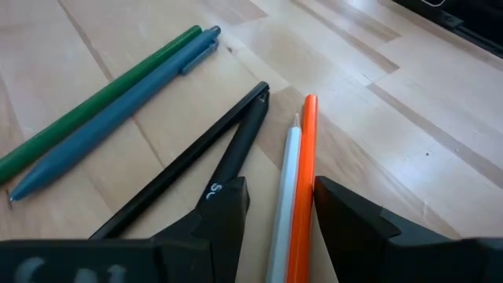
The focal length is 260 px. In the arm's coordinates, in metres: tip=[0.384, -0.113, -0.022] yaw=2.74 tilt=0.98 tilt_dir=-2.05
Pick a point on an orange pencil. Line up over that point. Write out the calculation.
Orange pencil: at (300, 189)
Going straight down, the gripper lands at: (277, 188)
Offset right in the image ≈ 0.004 m
Offset up in the image ≈ -0.008 m
Image right, in the arm's axes = (cos(yaw), sin(yaw)) = (cos(2.74), sin(2.74)) = (-0.920, 0.391)
Image up, in the arm's axes = (-sin(yaw), cos(yaw)) = (-0.391, -0.920)
Move = offset right × image right + offset up × image up = 0.004 × (-0.920, 0.391) + (-0.008) × (-0.391, -0.920) = (-0.001, 0.009) m
Target = tip + move = (0.384, -0.113) + (-0.001, 0.009) = (0.383, -0.104) m
Length of the move = √((-0.001)² + 0.009²) = 0.009 m
Lined up before the move (within 0.02 m)? 0.009 < 0.02, so yes
